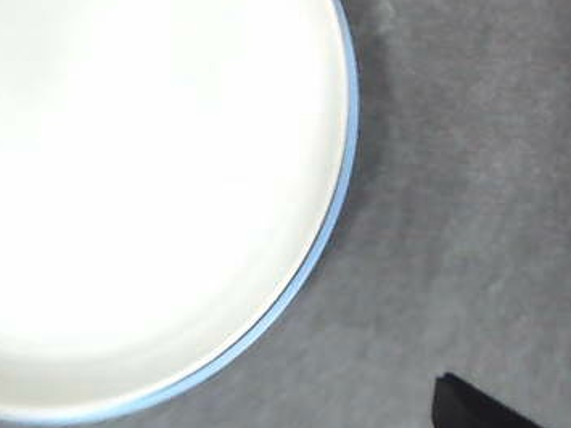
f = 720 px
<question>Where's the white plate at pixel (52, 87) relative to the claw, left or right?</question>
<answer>left</answer>
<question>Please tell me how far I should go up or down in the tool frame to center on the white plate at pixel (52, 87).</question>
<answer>Up: 2.3cm.</answer>
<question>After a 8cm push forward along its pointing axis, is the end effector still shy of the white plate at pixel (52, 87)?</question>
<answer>Yep.</answer>
